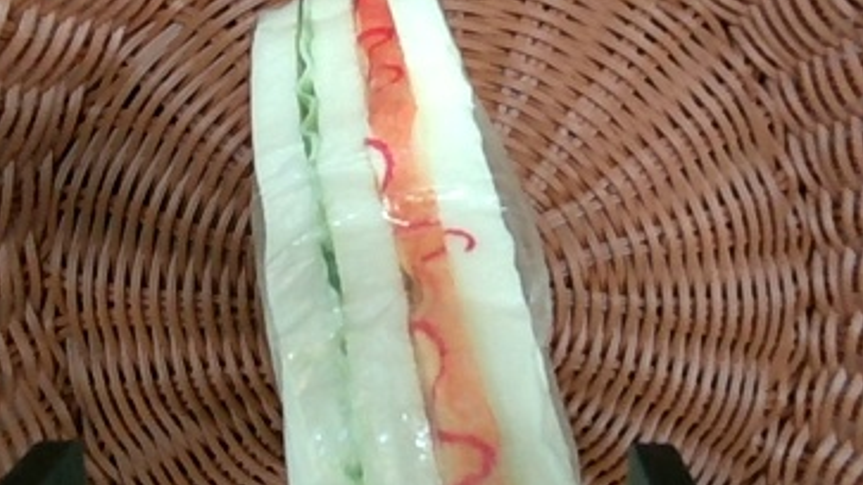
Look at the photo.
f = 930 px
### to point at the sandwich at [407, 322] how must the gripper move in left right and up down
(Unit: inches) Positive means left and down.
(-0.3, -0.9)

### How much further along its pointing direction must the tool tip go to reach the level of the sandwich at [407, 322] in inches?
0.4

